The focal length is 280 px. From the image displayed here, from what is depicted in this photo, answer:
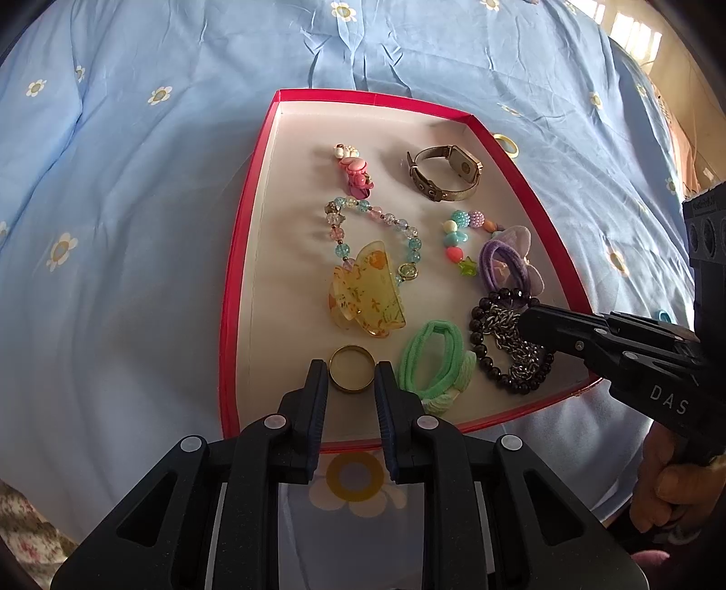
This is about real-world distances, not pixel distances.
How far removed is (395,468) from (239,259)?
0.361ft

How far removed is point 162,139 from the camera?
0.23 m

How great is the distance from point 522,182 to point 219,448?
262mm

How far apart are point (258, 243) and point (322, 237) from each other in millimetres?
38

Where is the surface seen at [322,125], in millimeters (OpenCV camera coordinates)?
(-25, -160, 224)

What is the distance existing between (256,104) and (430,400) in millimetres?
369

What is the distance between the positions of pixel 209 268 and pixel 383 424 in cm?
12.5

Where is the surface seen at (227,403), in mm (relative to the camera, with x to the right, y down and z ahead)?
(-46, 39, 93)

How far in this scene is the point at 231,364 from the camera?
0.348ft

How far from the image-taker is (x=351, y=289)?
12.1cm

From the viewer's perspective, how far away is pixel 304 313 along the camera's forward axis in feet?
0.45

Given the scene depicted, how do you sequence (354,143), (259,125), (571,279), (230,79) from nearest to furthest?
(571,279) → (354,143) → (259,125) → (230,79)

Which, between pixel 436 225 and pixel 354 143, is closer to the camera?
pixel 436 225

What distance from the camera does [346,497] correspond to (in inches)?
4.04

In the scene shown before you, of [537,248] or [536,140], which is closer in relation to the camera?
[537,248]

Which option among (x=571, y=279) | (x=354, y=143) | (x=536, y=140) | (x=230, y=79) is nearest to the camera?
(x=571, y=279)

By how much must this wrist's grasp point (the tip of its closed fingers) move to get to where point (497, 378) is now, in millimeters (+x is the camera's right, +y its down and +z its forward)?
(79, 8, 0)

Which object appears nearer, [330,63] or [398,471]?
[398,471]

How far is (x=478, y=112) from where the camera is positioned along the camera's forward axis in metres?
0.29

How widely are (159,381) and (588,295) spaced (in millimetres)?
298

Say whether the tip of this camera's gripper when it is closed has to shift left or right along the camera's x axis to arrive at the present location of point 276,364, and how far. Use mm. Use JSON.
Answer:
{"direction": "left", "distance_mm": 34}

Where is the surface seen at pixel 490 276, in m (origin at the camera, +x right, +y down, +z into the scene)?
(0.084, -0.014, 0.152)

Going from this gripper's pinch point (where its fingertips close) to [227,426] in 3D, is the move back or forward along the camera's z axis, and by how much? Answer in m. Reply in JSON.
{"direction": "back", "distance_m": 0.041}

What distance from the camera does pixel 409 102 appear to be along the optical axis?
0.23 meters

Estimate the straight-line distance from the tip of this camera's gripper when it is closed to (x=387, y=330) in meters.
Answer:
0.03

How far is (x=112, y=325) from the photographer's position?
134mm

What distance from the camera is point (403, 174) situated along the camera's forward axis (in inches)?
8.02
